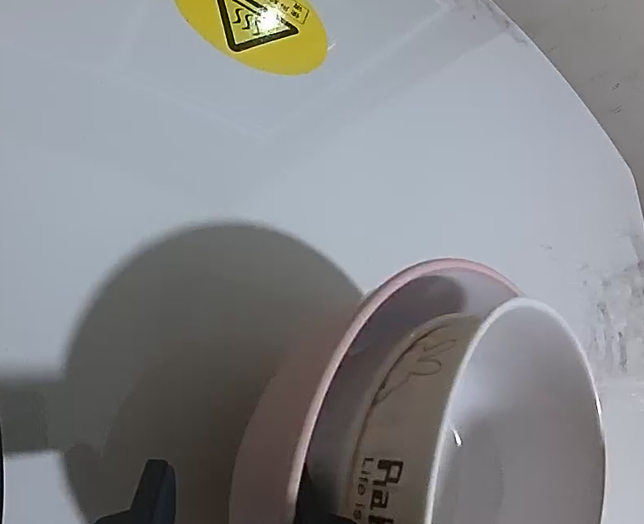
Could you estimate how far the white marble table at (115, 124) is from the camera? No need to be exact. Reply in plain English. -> The camera is 18 cm from the white marble table at (115, 124).
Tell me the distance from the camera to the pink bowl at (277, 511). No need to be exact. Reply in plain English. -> Around 9 cm.
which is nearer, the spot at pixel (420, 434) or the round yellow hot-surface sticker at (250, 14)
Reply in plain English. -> Going with the spot at pixel (420, 434).
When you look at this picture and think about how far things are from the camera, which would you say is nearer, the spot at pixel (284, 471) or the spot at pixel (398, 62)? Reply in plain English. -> The spot at pixel (284, 471), it seems.
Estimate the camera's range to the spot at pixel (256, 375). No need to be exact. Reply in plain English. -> The spot at pixel (256, 375) sits about 19 cm away.
